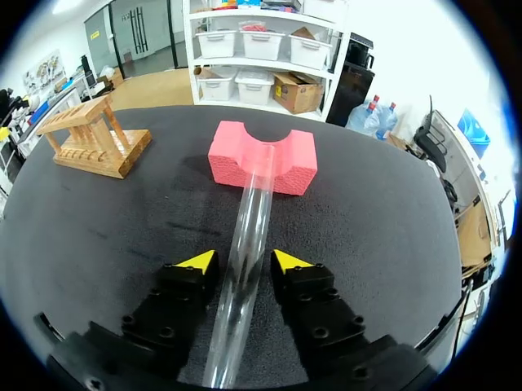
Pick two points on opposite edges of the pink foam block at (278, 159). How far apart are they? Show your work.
Real span ≈ 8.0 cm
Edge pixels: (209, 150), (317, 165)
Apparent span = √((317 - 209)² + (165 - 150)²) = 109 px
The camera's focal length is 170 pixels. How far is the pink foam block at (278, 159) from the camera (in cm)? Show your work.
Distance from the camera = focal length × real span / apparent span = 170 × 8.0 / 109 = 12.5 cm
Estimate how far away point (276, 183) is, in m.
0.137
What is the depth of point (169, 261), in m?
0.111
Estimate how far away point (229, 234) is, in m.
0.127
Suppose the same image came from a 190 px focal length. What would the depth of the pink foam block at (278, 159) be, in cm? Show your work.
Distance from the camera = focal length × real span / apparent span = 190 × 8.0 / 109 = 13.9 cm
